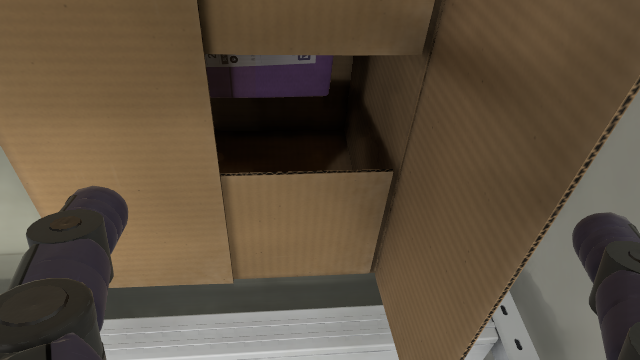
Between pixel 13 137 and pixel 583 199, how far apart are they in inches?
23.67

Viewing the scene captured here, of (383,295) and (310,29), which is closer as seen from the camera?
(310,29)

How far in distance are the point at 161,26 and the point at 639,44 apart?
0.714 ft

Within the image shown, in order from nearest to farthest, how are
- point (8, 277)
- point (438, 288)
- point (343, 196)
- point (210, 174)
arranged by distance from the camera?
point (438, 288) < point (210, 174) < point (343, 196) < point (8, 277)

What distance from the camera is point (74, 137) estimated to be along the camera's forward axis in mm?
293

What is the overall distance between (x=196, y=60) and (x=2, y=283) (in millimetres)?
743

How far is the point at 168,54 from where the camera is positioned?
258 mm

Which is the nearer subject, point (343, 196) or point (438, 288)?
point (438, 288)

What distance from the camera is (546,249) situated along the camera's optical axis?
649mm

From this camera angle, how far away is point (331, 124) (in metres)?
0.596

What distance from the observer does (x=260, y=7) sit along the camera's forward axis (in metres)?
0.250

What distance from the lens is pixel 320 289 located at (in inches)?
34.86

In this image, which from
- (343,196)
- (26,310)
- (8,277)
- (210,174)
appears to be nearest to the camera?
(26,310)

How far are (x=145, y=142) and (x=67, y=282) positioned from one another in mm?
226

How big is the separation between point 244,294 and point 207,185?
58.4 cm

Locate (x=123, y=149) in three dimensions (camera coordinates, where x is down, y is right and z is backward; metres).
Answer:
(-0.020, -0.132, -0.303)

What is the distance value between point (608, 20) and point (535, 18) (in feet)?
0.124

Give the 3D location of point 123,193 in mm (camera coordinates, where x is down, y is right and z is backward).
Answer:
(10, -144, -332)

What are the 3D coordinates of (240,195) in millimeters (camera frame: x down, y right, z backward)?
(12, -62, -352)

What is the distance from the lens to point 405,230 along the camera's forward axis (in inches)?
13.56

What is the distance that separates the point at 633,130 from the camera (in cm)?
49.0

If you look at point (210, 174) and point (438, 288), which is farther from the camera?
point (210, 174)

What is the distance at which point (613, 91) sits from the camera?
0.470 feet
